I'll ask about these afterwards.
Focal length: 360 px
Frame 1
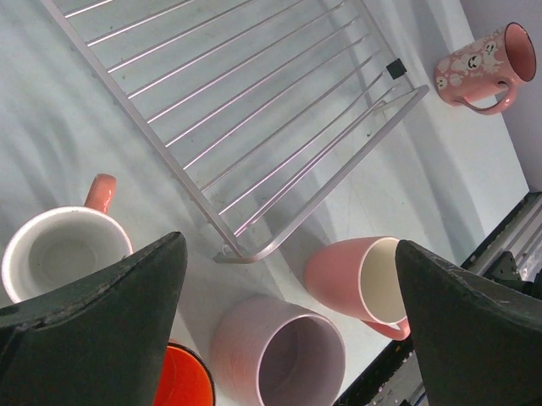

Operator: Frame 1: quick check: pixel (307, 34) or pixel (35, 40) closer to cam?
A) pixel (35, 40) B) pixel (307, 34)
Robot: A)
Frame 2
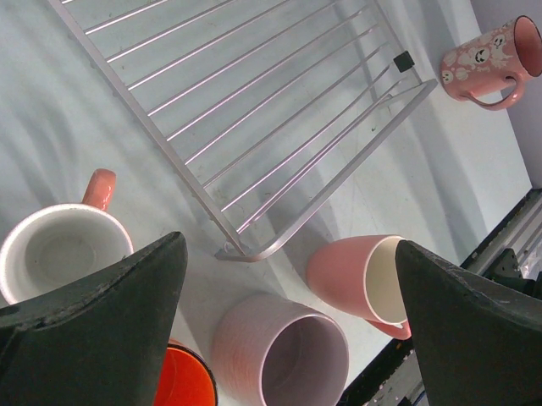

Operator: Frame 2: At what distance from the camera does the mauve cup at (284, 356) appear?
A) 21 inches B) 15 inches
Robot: B)
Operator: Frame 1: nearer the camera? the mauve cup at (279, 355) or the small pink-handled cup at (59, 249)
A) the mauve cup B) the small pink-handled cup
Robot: B)
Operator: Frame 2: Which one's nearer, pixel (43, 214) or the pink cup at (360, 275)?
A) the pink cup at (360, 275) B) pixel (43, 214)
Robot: B)
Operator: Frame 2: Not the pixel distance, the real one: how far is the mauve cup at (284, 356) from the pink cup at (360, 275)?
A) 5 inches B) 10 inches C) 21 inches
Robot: A)
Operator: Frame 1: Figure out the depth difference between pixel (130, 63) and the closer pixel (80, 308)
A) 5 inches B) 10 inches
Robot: B)
